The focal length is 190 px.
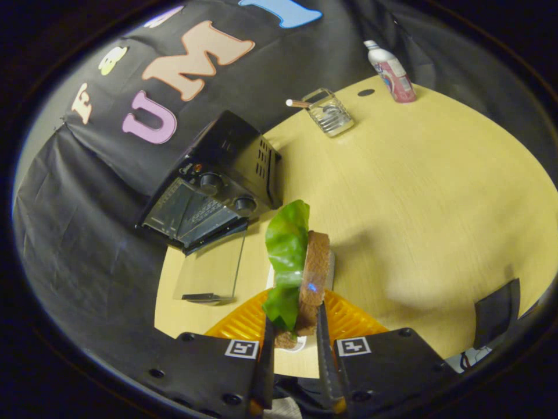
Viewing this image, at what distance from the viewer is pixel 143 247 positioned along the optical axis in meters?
0.87

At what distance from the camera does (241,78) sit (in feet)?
1.65

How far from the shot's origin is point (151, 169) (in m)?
0.86

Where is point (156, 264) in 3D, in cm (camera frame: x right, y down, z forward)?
(-71.9, 34.8, 88.8)

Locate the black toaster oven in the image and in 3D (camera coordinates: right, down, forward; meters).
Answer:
(222, 180), at (-0.090, -0.052, 0.289)

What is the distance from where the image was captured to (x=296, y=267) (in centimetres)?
11.1

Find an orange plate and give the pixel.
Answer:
(350,319)

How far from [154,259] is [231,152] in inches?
38.24

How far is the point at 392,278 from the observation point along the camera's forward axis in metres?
0.16

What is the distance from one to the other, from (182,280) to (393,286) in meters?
0.59

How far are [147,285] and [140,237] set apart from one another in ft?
1.04

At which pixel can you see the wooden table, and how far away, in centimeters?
(419, 198), 18.7 centimeters

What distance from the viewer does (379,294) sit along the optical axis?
157 millimetres

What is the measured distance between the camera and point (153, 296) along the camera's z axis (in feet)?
2.56

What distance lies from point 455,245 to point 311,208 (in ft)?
0.76

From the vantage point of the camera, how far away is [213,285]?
0.37 metres

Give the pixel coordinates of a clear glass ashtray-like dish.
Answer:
(329, 113)

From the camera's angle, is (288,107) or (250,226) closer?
(250,226)

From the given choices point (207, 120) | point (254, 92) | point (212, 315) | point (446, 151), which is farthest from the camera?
point (207, 120)

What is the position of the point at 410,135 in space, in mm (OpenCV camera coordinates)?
(226, -154, 253)

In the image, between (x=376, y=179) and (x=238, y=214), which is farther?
(x=238, y=214)
